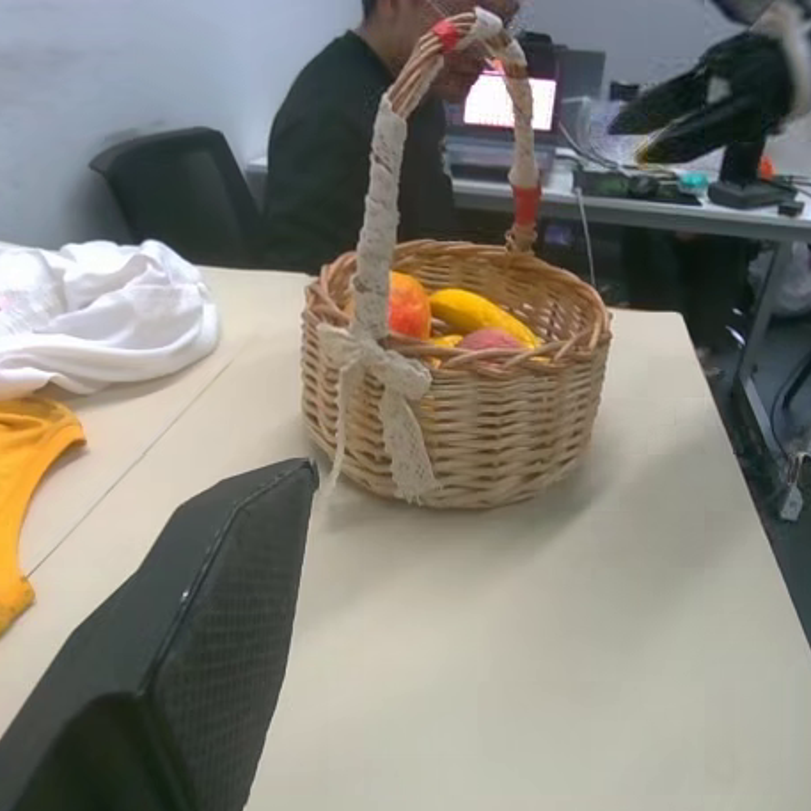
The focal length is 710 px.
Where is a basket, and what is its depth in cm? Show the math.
Location: (435, 426)
Edge pixels: (425, 504), (509, 38)
Apparent size = √((509 − 425)² + (504 − 38)²) = 474 px
Real size ≈ 26.4 cm
Depth = focal length × real size ÷ apparent size = 710 × 26.4 ÷ 474 = 39.5 cm
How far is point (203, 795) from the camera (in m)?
0.063
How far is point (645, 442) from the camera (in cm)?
51.0
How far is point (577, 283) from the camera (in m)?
0.509
